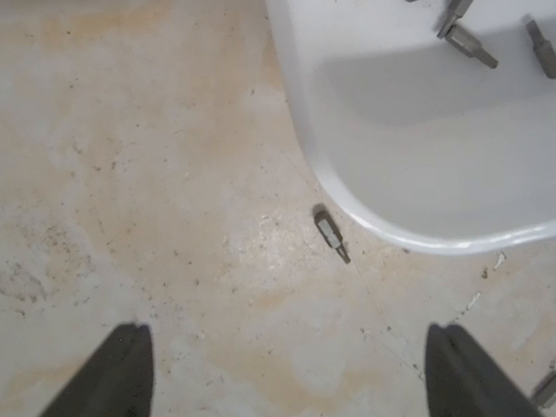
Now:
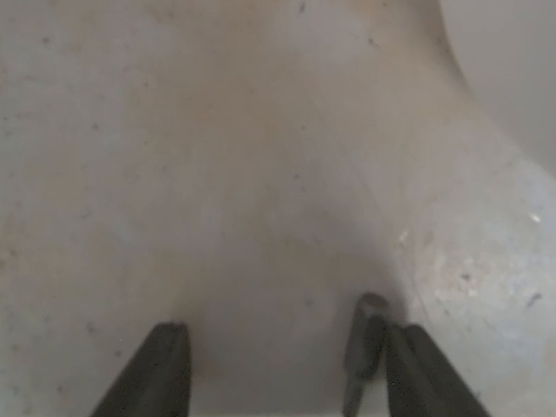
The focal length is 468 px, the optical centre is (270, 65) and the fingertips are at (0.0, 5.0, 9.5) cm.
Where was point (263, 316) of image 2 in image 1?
[257, 233]
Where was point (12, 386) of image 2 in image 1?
[141, 287]
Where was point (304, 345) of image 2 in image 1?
[279, 244]
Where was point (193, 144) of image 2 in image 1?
[212, 160]
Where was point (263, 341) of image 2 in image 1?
[258, 245]
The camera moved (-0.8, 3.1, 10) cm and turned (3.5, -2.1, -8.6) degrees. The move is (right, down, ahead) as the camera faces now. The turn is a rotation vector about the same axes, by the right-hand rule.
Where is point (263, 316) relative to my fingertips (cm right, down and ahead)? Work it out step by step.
Match in image 1: (257, 233)
Lens distortion: small
With the camera's turn undone = (257, 233) rotated by (-3.5, 2.1, 8.6) degrees = (246, 263)
Parallax in y = 263 - 316 = -53 px
Pixels from centre = 263 - 65 = 198 px
Depth = (focal length × move down - pixels from centre × move ahead) / parallax = (468 × 3.1 - 198 × 10) / (-53) = (1450.8 - 1980) / (-53) = -529.2 / (-53) = 10.0 cm
Right of the camera ≈ -0.2 cm
Down from the camera ≈ 5.0 cm
Offset = (right, down, depth) - fingertips = (-0.2, 5.0, 10.0) - (0.0, 5.0, 9.5) = (-0.2, 0.0, 0.5) cm
If I closed now, would that point be between the fingertips? yes
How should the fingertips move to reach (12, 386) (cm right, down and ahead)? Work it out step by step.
Match in image 1: (141, 287)
Lens distortion: small
With the camera's turn undone = (141, 287) rotated by (-3.5, 2.1, 8.6) degrees = (121, 299)
Parallax in x = 121 - 12 = 109 px
Pixels from centre = 121 - 270 = -149 px
Depth = (focal length × move right - pixels from centre × move ahead) / parallax = (468 × (-0.8) - (-149) × 10) / 109 = (-374.4 - (-1490)) / 109 = 1115.6 / 109 = 10.2 cm
Right of the camera ≈ -5.6 cm
Down from the camera ≈ 6.5 cm
Offset = (right, down, depth) - fingertips = (-5.6, 6.5, 10.2) - (0.0, 5.0, 9.5) = (-5.6, 1.5, 0.7) cm
If I closed now, would that point be between the fingertips? no
